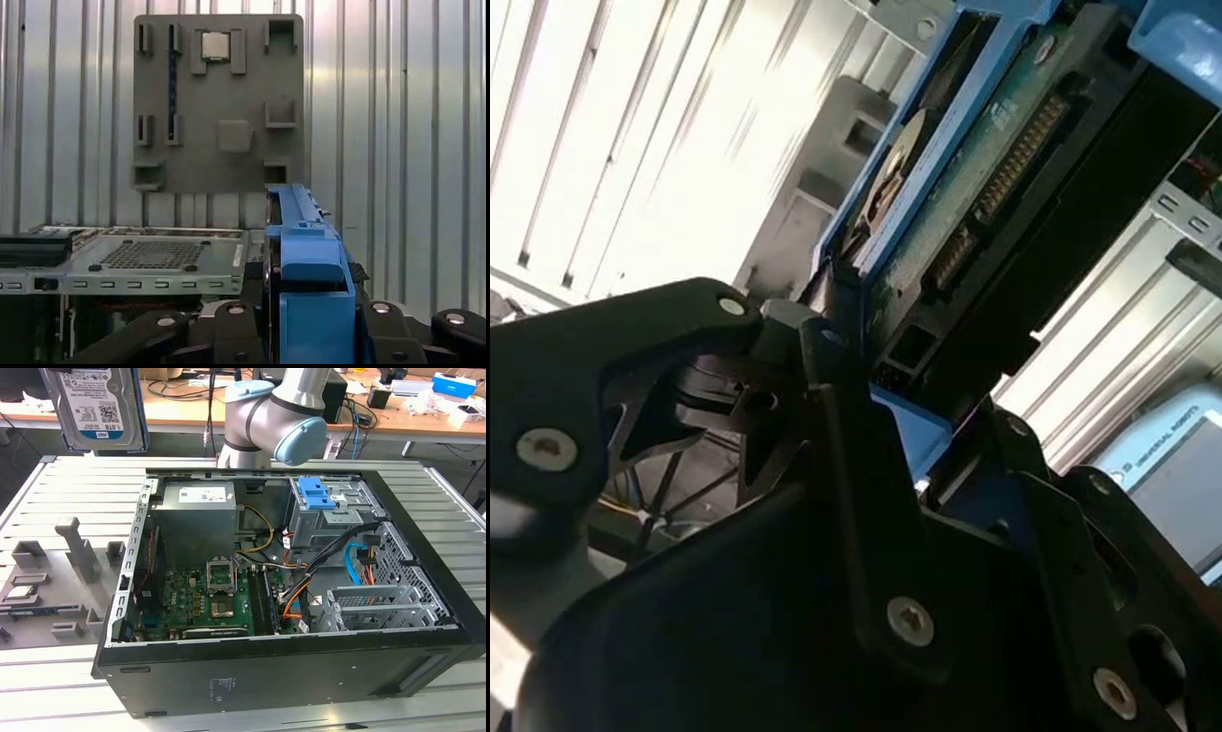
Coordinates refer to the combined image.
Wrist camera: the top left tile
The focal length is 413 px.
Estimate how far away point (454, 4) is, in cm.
51.8
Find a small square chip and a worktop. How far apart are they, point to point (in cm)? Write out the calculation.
Small square chip: at (216, 44), depth ~ 49.5 cm
Worktop: at (442, 131), depth ~ 51.4 cm
Gap in the image plane ~ 29.9 cm
Depth gap = 51.4 - 49.5 = 1.9 cm
Total distance = sqrt(gap in the image plane**2 + depth gap**2) = sqrt(29.9**2 + 1.9**2) = 30.0 cm
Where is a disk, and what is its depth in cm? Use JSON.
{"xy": [308, 286], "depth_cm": 11.9}
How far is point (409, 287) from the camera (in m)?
0.509
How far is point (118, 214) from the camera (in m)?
0.505
